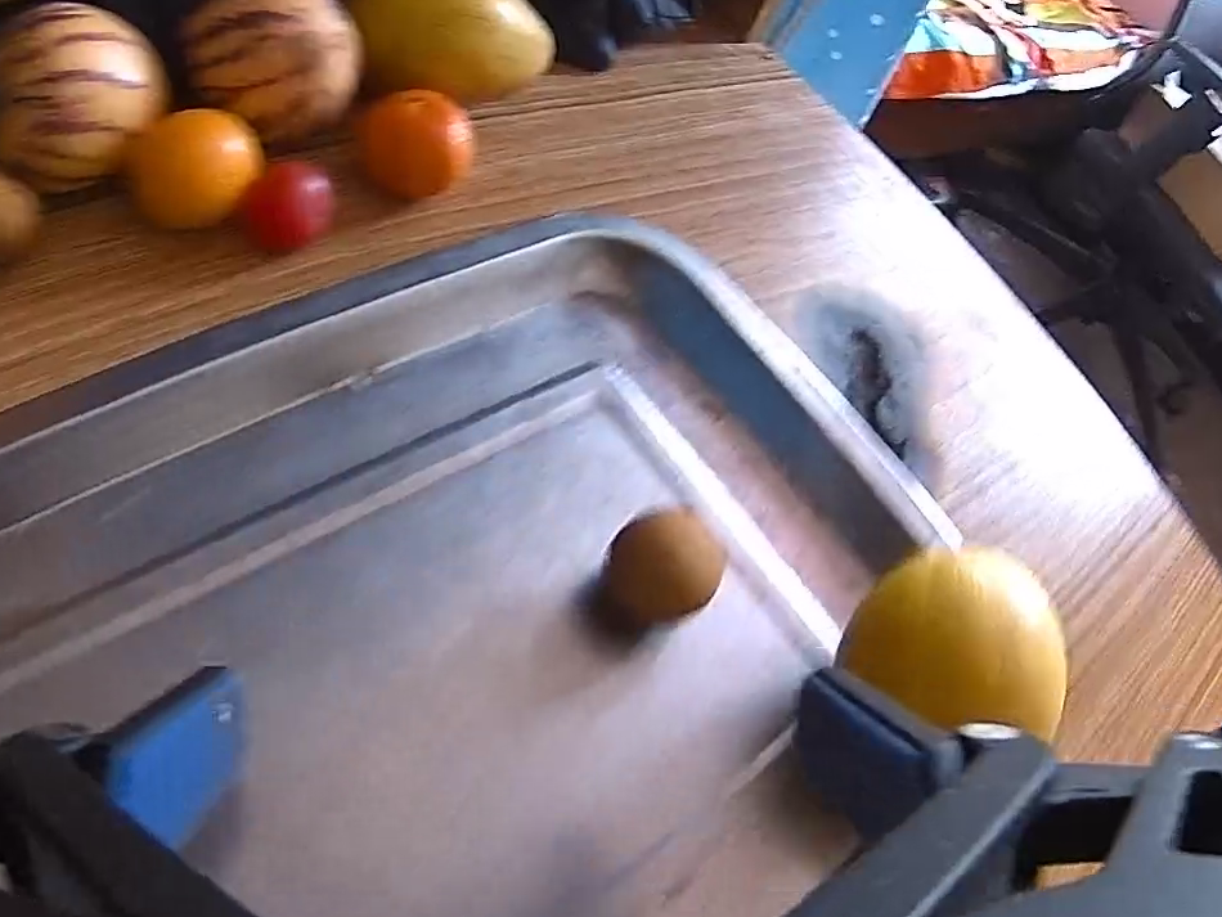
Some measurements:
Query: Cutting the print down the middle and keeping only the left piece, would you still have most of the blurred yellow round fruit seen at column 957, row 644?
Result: no
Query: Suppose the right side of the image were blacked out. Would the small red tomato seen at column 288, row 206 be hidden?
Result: no
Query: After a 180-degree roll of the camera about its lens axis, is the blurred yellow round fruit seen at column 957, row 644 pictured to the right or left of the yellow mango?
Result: left
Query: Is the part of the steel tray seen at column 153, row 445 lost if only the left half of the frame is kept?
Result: no
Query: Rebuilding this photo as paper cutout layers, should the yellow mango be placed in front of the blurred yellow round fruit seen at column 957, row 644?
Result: no
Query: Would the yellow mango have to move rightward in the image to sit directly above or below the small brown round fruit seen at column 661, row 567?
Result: yes
